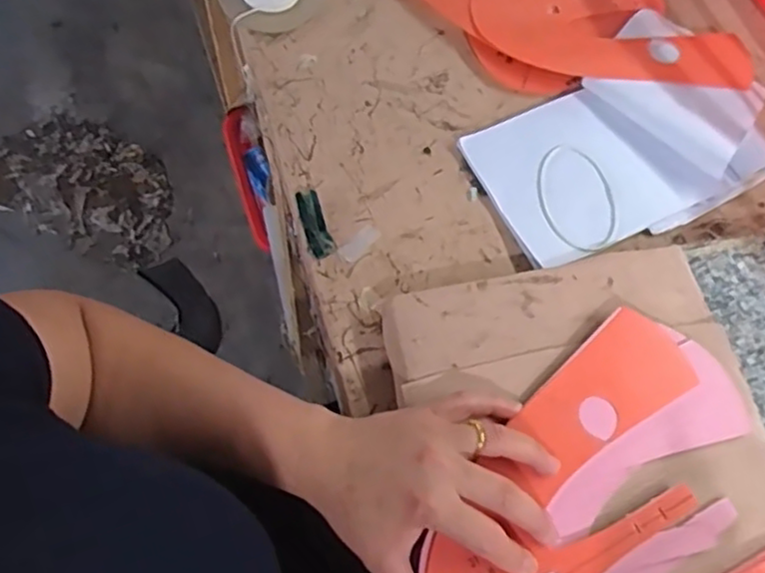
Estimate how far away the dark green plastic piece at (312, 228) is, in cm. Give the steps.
Endpoints: (302, 191), (324, 257)
Real size ≈ 5.2 cm
Size in pixels = √((324 - 302)² + (257 - 191)²) = 70 px
Focal length ≈ 680 px
Depth = focal length · real size / size in pixels = 680 · 5.2 / 70 = 50.5 cm
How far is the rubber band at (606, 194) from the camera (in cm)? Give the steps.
Endpoints: (555, 145), (596, 252)
Real size ≈ 8.7 cm
Size in pixels = √((596 - 555)² + (252 - 145)²) = 115 px
Depth = focal length · real size / size in pixels = 680 · 8.7 / 115 = 51.4 cm
